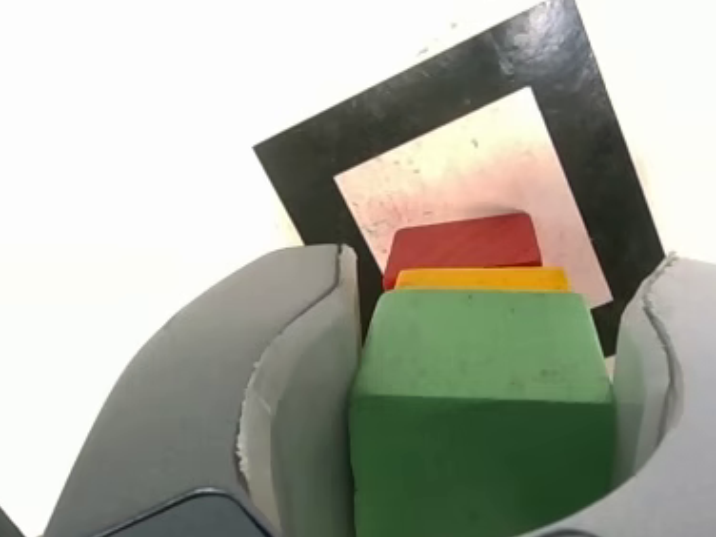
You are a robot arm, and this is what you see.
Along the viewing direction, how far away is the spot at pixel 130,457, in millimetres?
77mm
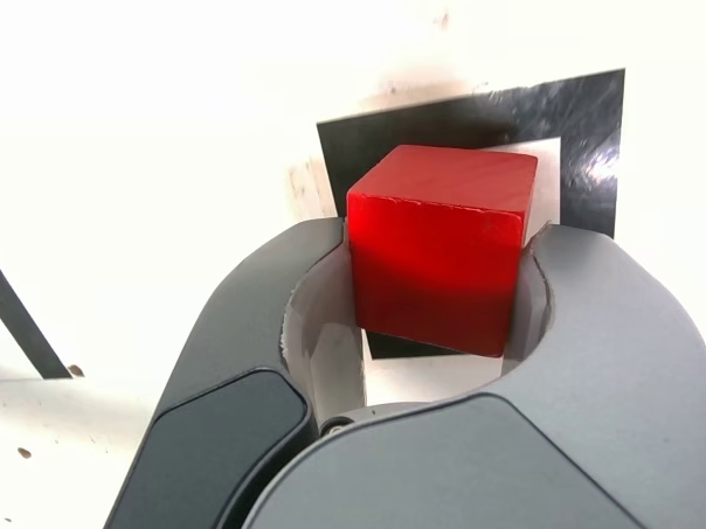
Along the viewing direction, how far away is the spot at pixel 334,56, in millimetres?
148mm
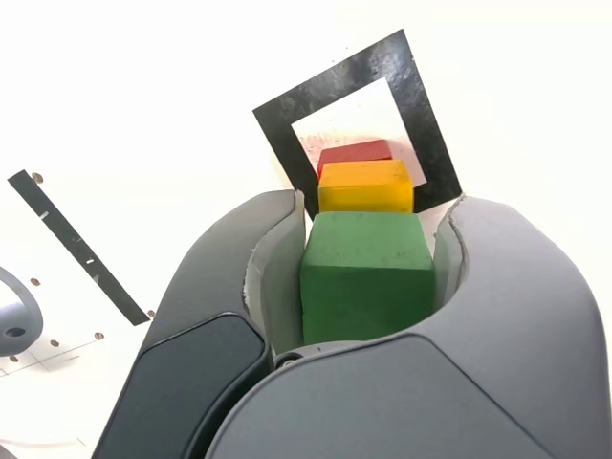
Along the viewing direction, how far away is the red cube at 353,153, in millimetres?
220mm
